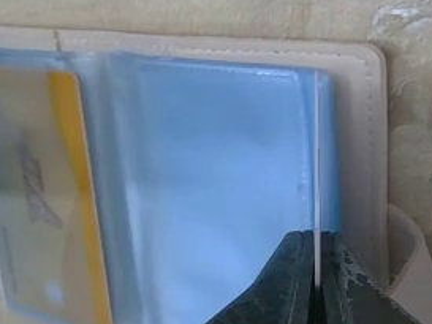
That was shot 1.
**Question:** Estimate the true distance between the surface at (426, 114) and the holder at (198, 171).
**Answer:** Roughly 7.1 cm

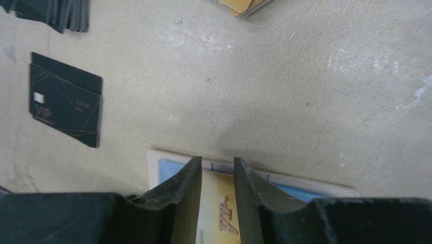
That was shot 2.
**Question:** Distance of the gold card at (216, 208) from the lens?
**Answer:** Roughly 17.2 cm

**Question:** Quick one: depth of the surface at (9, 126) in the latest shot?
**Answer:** Roughly 24.7 cm

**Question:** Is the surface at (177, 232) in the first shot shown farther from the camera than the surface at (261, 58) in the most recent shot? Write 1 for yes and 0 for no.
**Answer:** 1

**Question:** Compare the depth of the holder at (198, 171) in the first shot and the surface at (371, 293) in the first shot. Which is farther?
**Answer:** The holder at (198, 171) in the first shot

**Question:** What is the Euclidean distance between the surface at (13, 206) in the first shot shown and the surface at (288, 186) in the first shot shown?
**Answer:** Roughly 10.6 cm

